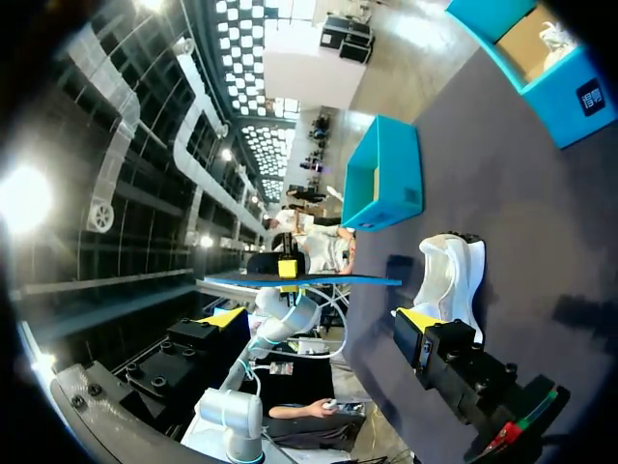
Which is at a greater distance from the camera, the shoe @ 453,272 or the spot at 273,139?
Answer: The spot at 273,139.
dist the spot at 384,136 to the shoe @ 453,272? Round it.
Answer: 0.4 metres.
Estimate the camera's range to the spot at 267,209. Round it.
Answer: 8.3 metres.
